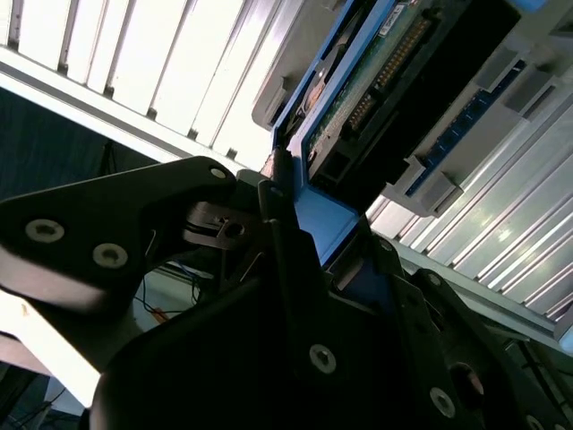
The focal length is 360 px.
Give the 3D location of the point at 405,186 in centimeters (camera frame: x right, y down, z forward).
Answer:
(10.8, -2.4, 32.0)

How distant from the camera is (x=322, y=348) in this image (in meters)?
0.07

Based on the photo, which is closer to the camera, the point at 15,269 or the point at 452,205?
the point at 15,269

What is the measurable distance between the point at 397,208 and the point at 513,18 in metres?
0.28

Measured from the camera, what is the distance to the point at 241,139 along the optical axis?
33.1 cm

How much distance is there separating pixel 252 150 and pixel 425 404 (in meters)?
0.29

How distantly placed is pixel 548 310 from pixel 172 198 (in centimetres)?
52.0

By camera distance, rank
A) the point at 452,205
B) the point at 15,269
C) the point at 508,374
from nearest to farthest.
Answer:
the point at 15,269
the point at 508,374
the point at 452,205

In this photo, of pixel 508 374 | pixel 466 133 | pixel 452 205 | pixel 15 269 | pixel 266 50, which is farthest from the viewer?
pixel 452 205

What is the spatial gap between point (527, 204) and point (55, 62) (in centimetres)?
46.4

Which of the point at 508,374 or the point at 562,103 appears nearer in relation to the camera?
the point at 508,374

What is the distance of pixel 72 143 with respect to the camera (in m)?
1.20

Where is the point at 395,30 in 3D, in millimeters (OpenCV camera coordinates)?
(36, -59, 114)

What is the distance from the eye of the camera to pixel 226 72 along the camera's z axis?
0.30 meters

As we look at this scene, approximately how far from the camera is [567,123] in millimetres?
316

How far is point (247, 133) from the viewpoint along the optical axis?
328 millimetres

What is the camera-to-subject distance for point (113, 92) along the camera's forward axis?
312 mm

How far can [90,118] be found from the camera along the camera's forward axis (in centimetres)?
32.0

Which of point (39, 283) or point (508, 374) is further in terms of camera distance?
point (508, 374)

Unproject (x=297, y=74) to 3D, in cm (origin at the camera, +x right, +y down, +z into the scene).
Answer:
(1.0, -11.4, 29.1)

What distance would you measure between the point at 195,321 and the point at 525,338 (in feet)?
5.78

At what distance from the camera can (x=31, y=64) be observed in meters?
0.30

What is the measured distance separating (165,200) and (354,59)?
9.7 centimetres
